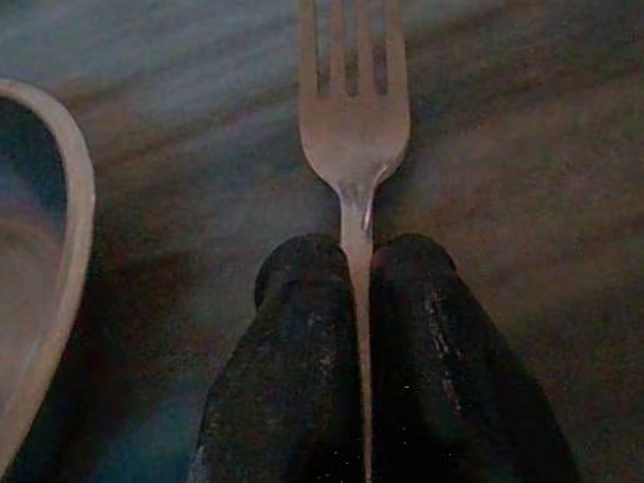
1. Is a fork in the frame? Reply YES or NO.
YES
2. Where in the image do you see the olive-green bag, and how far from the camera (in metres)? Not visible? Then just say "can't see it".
can't see it
